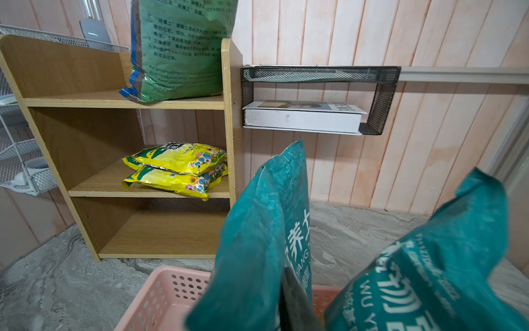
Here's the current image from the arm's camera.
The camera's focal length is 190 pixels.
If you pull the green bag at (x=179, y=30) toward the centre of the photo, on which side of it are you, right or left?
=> Right
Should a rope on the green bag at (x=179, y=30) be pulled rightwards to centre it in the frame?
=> Yes
